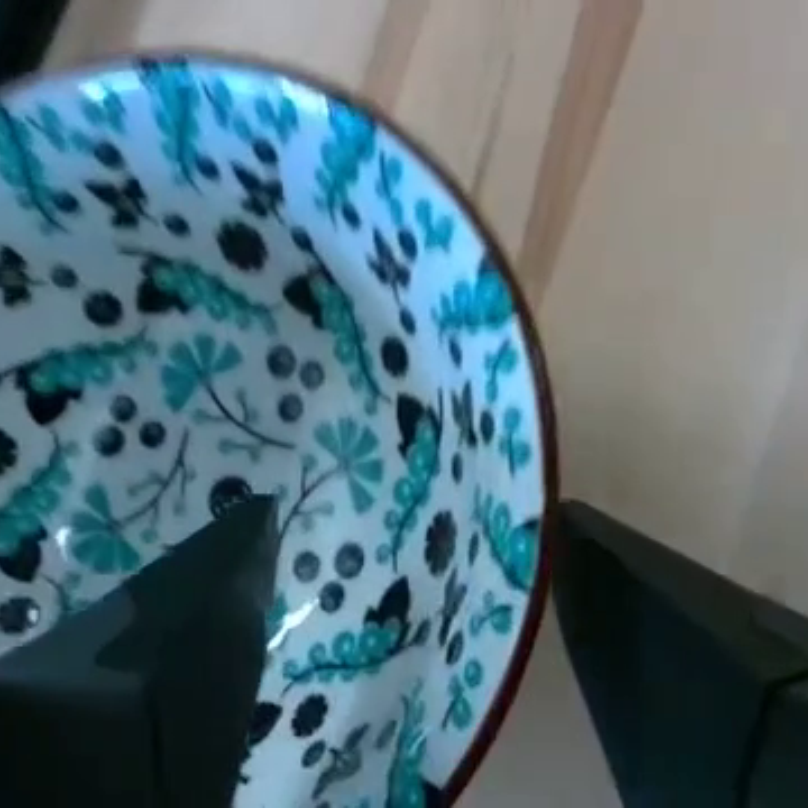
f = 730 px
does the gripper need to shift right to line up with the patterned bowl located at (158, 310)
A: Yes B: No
B
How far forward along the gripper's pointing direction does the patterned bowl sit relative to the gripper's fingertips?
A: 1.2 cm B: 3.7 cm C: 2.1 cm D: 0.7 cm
B
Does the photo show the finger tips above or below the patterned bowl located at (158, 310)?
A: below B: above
A
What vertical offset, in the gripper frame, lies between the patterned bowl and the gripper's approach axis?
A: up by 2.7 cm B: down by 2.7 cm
A
